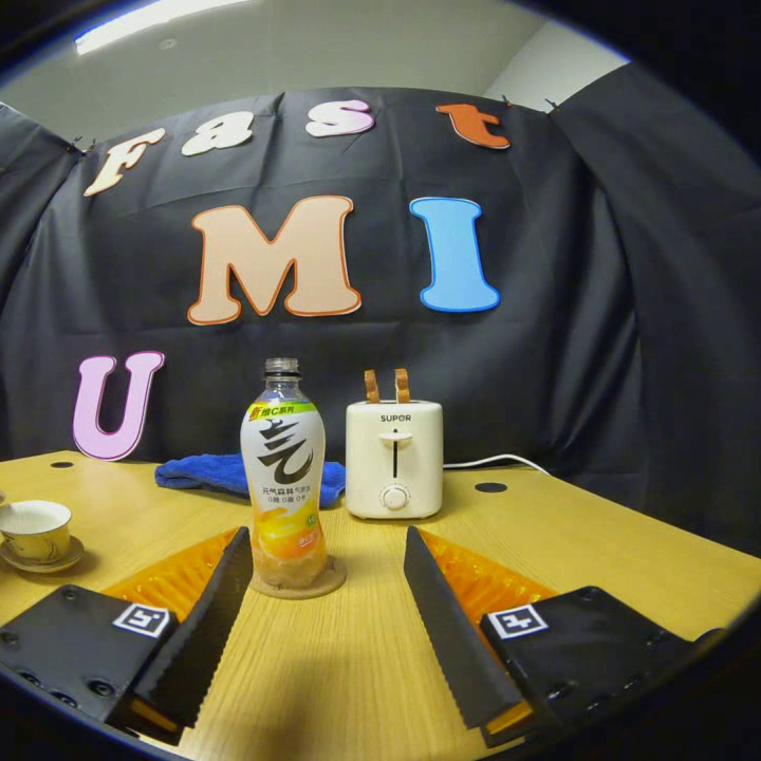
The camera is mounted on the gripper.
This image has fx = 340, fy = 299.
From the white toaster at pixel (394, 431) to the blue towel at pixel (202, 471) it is 33.8 centimeters.
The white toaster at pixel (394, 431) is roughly 12.4 centimeters across.
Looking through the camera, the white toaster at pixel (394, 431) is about 41.1 centimeters away.
